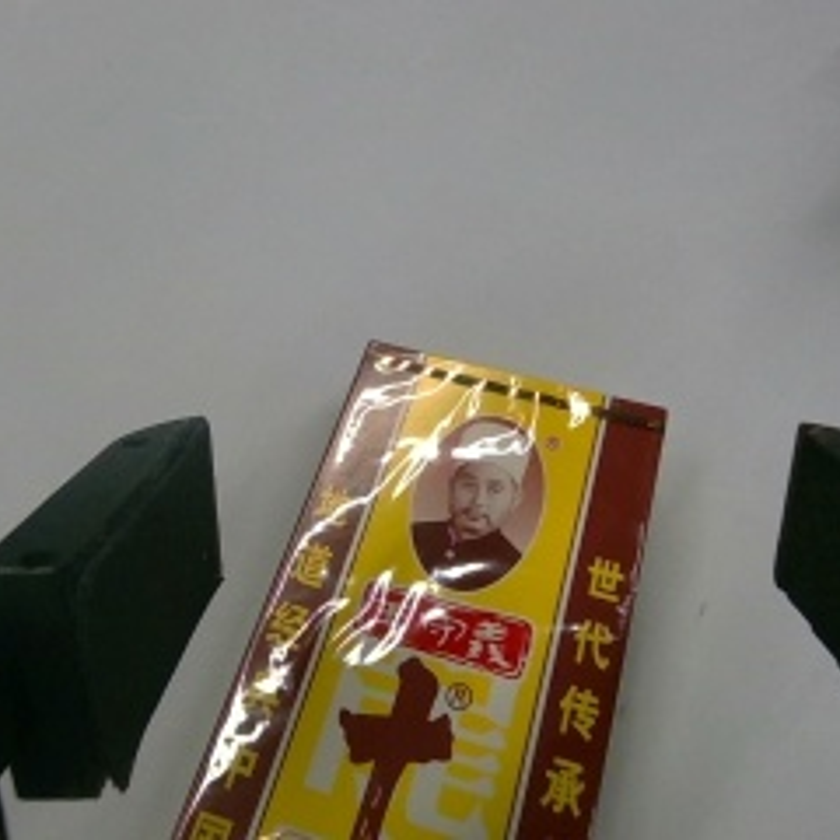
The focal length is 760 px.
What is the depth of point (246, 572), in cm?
15.3
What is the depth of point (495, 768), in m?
0.11
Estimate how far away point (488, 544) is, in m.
0.13
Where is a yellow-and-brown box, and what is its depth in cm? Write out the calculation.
Pixel: (414, 722)
Edges: (276, 590), (621, 667)
Size in pixels = √((621 − 276)² + (667 − 590)²) = 353 px
True size ≈ 5.7 cm
Distance from the camera = focal length × true size / size in pixels = 760 × 5.7 / 353 = 12.3 cm
